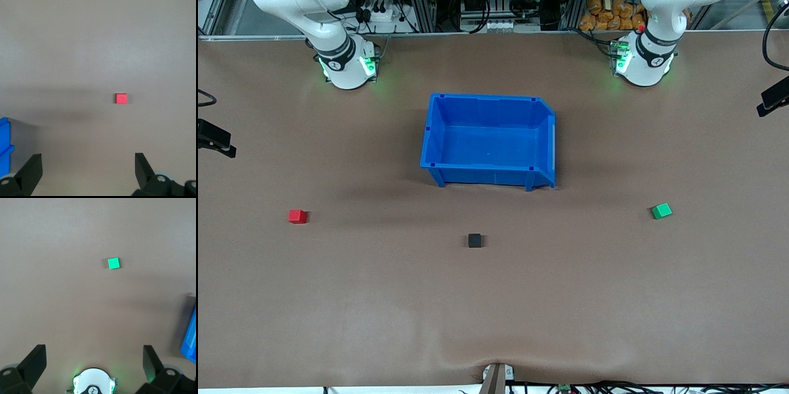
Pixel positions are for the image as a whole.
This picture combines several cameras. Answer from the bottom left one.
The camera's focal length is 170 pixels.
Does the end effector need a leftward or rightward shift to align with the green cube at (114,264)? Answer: Right.
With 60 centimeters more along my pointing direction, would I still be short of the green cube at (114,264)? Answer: No.
